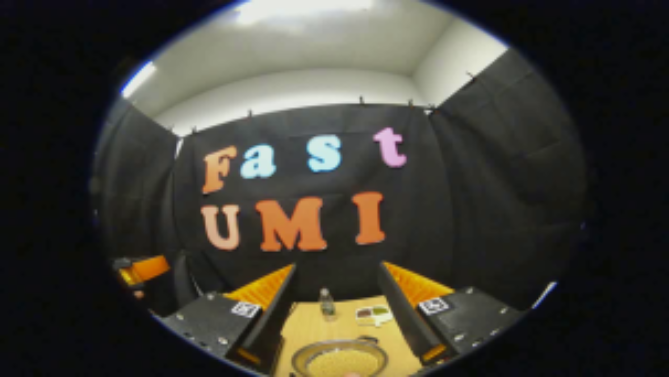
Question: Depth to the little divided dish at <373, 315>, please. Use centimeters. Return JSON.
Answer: {"result_cm": 51.7}

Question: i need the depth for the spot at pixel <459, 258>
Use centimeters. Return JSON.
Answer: {"result_cm": 70.8}

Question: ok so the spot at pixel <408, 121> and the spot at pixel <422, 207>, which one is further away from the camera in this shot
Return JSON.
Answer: {"result": "spot at pixel <408, 121>"}

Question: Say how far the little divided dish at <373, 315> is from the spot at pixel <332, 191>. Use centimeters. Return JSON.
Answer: {"result_cm": 70.7}

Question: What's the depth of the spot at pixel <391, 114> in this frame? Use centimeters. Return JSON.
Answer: {"result_cm": 100.7}

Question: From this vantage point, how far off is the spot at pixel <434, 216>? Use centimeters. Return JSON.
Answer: {"result_cm": 84.1}

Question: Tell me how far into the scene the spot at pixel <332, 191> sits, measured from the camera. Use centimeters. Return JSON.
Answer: {"result_cm": 84.7}

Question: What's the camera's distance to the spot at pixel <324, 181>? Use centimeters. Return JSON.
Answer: {"result_cm": 85.6}

